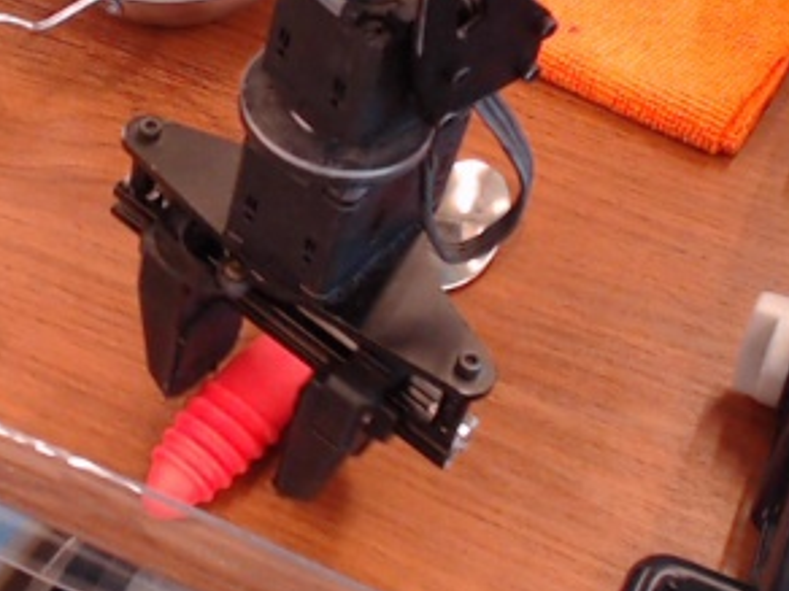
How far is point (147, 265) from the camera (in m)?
0.379
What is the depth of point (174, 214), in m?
0.378
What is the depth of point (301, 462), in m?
0.378
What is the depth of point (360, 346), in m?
0.357
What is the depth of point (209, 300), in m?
0.389
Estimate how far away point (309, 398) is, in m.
0.362
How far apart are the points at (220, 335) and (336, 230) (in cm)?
8.6
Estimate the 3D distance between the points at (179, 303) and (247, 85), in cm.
7.1
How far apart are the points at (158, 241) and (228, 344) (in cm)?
5.4
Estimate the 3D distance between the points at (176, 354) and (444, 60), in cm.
12.7
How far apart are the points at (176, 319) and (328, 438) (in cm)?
4.6
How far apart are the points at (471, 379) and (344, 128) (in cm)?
6.6
